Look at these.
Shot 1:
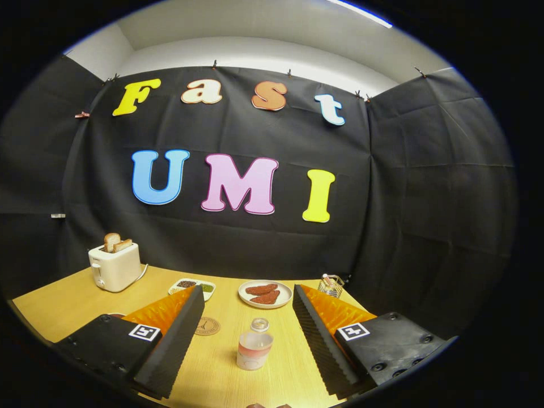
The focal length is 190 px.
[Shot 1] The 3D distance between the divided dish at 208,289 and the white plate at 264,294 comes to 8.1 inches.
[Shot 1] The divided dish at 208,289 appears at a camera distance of 22.8 inches.
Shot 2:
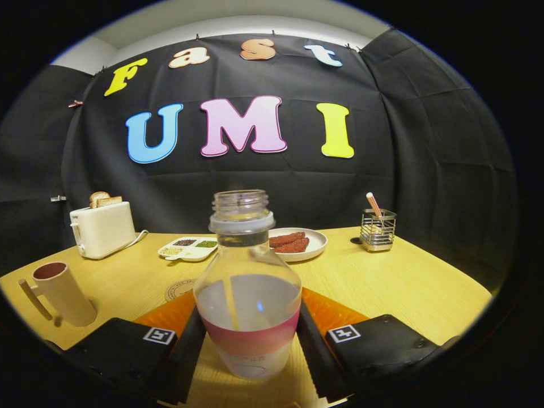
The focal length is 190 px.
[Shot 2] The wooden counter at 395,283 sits 9.5 inches from the camera.
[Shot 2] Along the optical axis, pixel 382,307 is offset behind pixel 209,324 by 4.3 inches.
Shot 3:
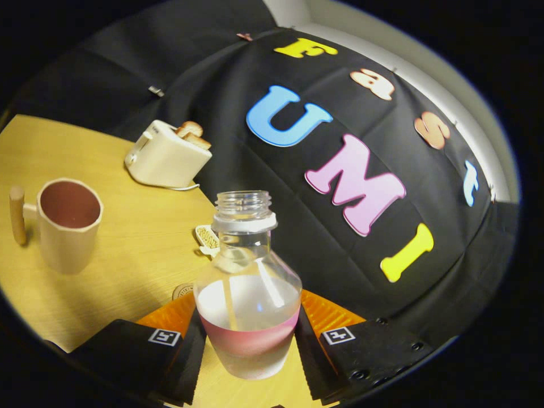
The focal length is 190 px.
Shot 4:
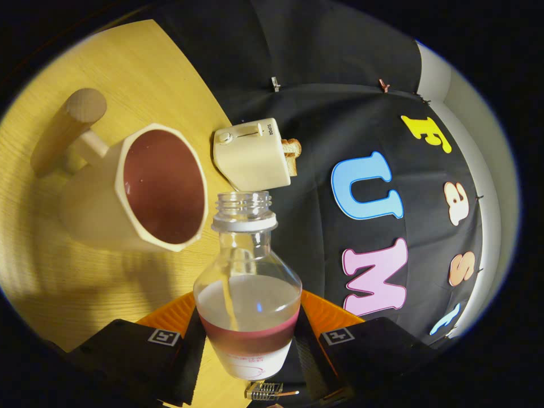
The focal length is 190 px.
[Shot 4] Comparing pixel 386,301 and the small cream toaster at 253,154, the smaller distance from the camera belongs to the small cream toaster at 253,154.
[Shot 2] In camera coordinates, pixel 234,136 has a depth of 26.7 inches.
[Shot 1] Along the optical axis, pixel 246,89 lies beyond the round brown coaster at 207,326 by 18.6 inches.
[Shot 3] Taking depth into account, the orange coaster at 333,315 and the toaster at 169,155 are 18.1 inches apart.
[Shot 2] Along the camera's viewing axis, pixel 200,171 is 27.1 inches out.
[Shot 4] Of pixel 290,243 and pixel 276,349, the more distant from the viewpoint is pixel 290,243.
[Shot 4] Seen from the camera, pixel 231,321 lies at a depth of 3.0 inches.
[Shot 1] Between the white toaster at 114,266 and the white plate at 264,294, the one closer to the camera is the white toaster.
